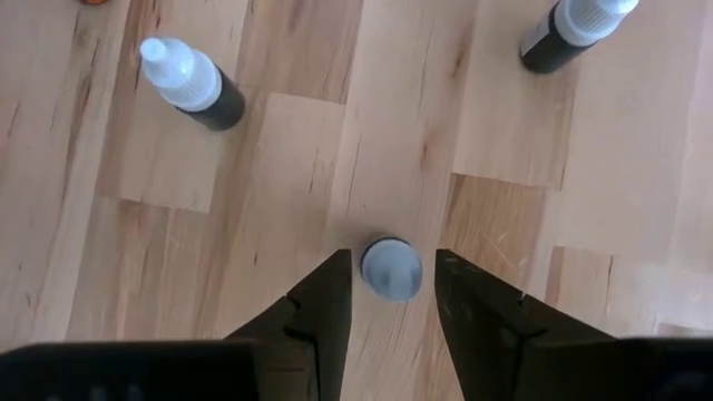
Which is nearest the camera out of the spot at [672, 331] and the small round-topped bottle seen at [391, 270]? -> The small round-topped bottle seen at [391, 270].
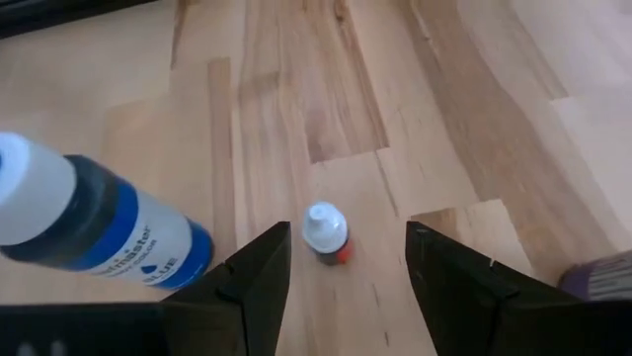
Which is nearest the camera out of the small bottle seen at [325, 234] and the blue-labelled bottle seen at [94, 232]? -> The blue-labelled bottle.
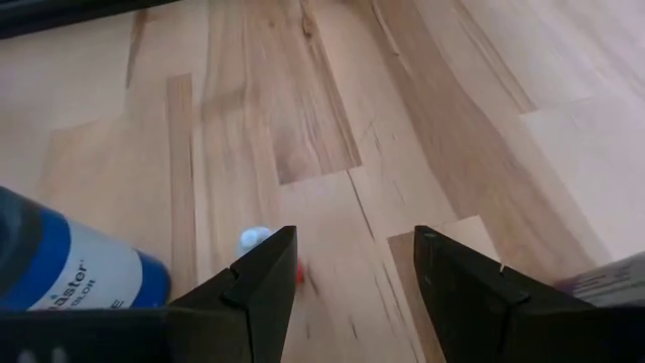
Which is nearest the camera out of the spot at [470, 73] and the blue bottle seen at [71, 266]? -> The blue bottle seen at [71, 266].
